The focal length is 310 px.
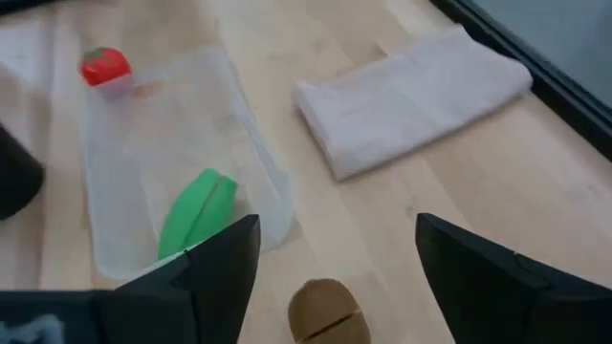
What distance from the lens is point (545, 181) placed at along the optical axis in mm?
287

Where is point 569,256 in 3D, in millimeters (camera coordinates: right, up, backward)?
(215, -68, -251)

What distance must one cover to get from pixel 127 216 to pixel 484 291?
0.320 meters

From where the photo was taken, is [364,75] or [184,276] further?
[364,75]

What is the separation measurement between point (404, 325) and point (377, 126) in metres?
0.182

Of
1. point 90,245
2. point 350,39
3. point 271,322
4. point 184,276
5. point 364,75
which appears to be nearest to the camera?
point 184,276

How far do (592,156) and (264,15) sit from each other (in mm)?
438

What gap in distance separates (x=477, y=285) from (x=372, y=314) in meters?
0.189

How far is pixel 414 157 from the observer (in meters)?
0.312

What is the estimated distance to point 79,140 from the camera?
35.9 centimetres

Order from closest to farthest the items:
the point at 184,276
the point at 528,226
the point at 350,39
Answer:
1. the point at 184,276
2. the point at 528,226
3. the point at 350,39

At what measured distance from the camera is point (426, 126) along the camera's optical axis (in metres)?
0.311

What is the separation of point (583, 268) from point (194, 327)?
310 millimetres

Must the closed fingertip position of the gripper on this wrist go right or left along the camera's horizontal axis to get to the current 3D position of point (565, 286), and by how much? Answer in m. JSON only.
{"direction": "right", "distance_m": 0.038}

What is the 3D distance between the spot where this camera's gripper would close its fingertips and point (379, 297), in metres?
0.167

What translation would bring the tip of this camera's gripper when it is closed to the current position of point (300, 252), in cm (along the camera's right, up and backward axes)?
(-1.7, -5.1, -16.2)

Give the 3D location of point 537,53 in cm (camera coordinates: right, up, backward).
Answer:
(27.2, 14.1, -36.1)

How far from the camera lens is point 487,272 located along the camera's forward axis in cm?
6.9

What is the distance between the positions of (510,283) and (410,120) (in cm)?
27.1

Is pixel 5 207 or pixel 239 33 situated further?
pixel 239 33

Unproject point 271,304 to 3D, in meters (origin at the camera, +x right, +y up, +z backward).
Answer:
(-0.030, -0.107, -0.251)

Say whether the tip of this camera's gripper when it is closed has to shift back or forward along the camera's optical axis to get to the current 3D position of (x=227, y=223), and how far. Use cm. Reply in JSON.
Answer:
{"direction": "forward", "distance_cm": 15.5}

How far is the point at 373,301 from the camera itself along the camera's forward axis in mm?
246

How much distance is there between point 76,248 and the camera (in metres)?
0.289

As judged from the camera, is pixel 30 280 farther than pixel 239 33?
No

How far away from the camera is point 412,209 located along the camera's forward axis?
0.284 metres

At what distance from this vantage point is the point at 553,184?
0.285 metres
